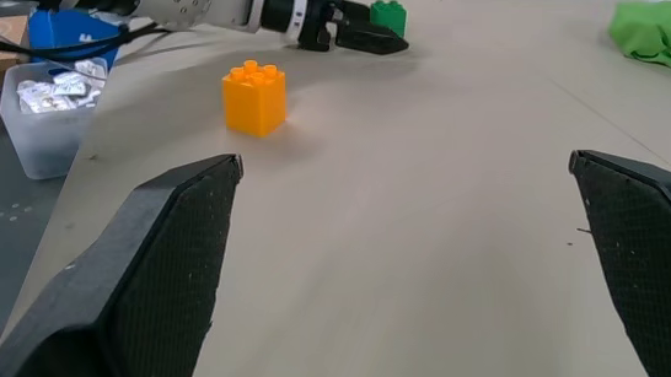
Prompt: If something is placed just left of the green cube near [390, 19] in the picture, is it on the side of the green cube near [390, 19] that faces the orange cube near [255, 96]?
Response: Yes

Prompt: If rows were numbered upward starting from the bottom edge, which of the orange cube near [255, 96] or the green cube near [390, 19] would be in a higher-numbered row?
Response: The green cube

Prompt: If the green cube near [390, 19] and the orange cube near [255, 96] were packed into a tray keeping their left-to-right order from the photo, which end would the orange cube near [255, 96] go in, right or left?
Response: Left

